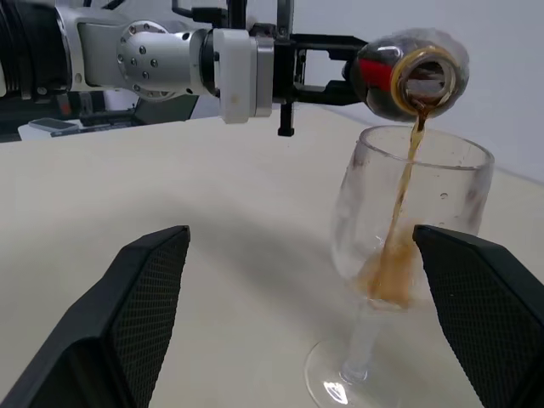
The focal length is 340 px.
### Is the spot at 133,281 set back farther from the camera than the spot at 472,226? True or false?
false

### Is the spot at 150,318 set back farther from the camera than the spot at 157,70? True or false?
false

### Is the spot at 507,257 set back farther from the camera than the spot at 215,77? True or false?
false

### How far from the camera would you say the spot at 172,309 is?
Looks like 8.7 cm.

### How far would I have to move to get from the spot at 472,226 to the spot at 172,309 in a straight line?
I get 13.7 cm.

